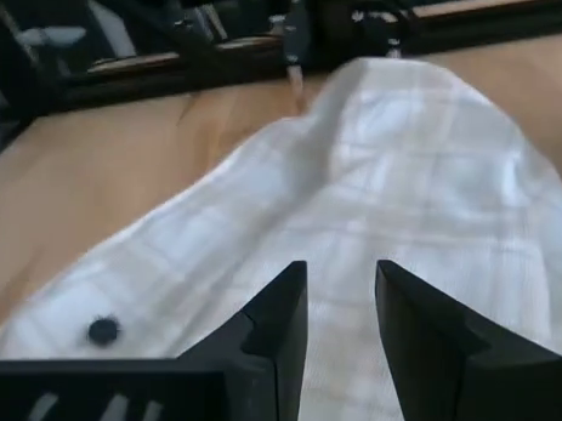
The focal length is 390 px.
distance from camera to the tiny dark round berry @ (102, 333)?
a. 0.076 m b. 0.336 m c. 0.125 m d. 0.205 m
d
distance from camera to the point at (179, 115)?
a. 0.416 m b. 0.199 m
a
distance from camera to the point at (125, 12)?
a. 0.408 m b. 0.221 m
a
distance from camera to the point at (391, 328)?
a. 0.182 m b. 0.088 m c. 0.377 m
b
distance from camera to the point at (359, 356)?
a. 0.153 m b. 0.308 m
a
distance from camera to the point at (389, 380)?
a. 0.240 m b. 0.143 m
b
